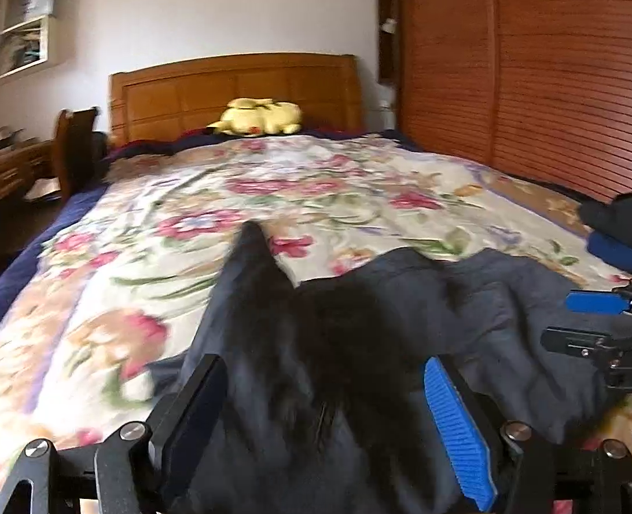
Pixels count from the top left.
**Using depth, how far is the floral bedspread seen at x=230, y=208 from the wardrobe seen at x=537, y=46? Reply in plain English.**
The vector from the floral bedspread seen at x=230, y=208 to the wardrobe seen at x=537, y=46 has a length of 106.3 centimetres.

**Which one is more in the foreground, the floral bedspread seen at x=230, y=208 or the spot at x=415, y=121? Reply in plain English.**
In this photo, of the floral bedspread seen at x=230, y=208 and the spot at x=415, y=121, the one closer to the camera is the floral bedspread seen at x=230, y=208.

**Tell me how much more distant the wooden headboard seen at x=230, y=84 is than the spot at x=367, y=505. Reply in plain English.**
The wooden headboard seen at x=230, y=84 is more remote from the camera than the spot at x=367, y=505 by 154.2 centimetres.

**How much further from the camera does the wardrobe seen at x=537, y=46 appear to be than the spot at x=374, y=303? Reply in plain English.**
In this image, the wardrobe seen at x=537, y=46 is behind the spot at x=374, y=303 by roughly 44.0 centimetres.

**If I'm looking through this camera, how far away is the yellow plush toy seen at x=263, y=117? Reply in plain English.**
By my estimate, the yellow plush toy seen at x=263, y=117 is 161.9 centimetres from the camera.

